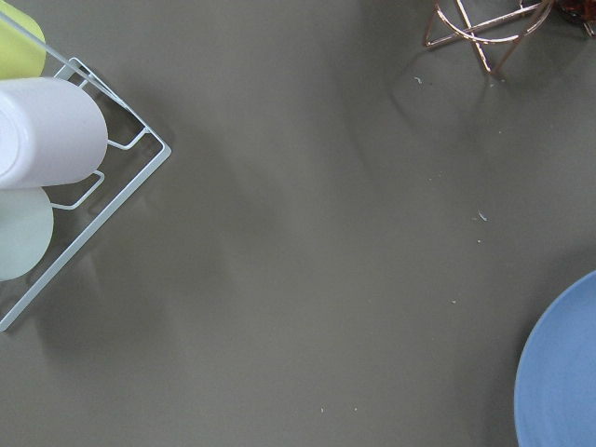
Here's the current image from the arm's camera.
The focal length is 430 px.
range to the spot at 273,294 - 367 millimeters
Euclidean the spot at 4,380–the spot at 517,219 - 465 millimeters
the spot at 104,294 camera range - 384 millimeters
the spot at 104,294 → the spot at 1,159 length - 177 millimeters
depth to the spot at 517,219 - 351 millimeters
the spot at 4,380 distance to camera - 386 millimeters
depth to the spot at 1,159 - 237 millimeters
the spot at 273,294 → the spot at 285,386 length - 75 millimeters
